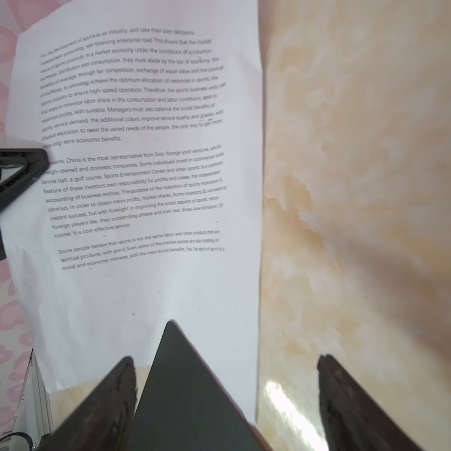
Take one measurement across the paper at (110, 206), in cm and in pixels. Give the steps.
Actual size: about 19.4 cm
Endpoints: (12, 204), (260, 210)
Size in pixels = sqrt((260 - 12)^2 + (210 - 204)^2) = 248 px
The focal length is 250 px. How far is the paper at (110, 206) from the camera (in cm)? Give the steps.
Depth = focal length * actual size / size in pixels = 250 * 19.4 / 248 = 19.6 cm
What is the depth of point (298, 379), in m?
0.145
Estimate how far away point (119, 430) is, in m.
0.081
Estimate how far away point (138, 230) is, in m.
0.213
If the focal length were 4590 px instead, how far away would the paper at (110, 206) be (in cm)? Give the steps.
Depth = focal length * actual size / size in pixels = 4590 * 19.4 / 248 = 359.1 cm
